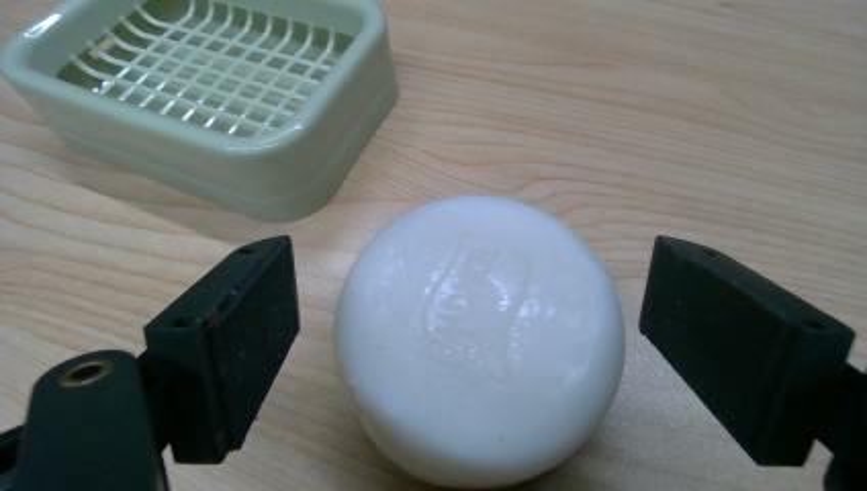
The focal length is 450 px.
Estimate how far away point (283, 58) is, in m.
0.173
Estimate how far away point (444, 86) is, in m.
0.184
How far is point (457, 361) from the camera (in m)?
0.090
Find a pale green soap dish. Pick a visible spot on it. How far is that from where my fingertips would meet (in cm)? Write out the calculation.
Where the fingertips would meet: at (467, 271), depth ~ 11.2 cm
Pale green soap dish: at (219, 97), depth ~ 16.3 cm
Ahead = object depth - fingertip depth = 16.3 - 11.2 = 5.1 cm
Right of the fingertips ~ -8.7 cm
Down from the fingertips ~ -6.1 cm
Distance = sqrt(ahead**2 + right**2 + down**2) = sqrt(5.1**2 + (-8.7)**2 + (-6.1)**2) = 11.8 cm
